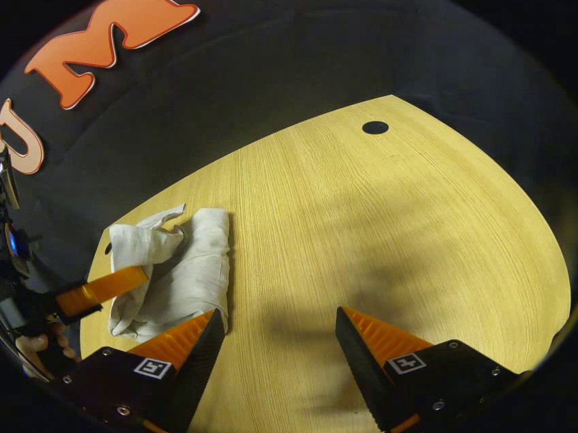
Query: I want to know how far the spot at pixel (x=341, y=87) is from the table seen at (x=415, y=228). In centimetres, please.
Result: I'd say 39 cm.
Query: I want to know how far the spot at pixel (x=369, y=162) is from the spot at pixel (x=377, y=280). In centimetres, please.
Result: I'd say 23 cm.
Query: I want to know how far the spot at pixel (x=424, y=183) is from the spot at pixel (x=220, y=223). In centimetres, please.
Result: I'd say 33 cm.
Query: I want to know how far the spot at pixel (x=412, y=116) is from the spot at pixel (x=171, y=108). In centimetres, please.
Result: I'd say 52 cm.
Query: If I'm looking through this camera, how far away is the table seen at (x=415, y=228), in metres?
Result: The depth is 0.25 m.
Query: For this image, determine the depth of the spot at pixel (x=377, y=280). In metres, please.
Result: Close to 0.23 m.
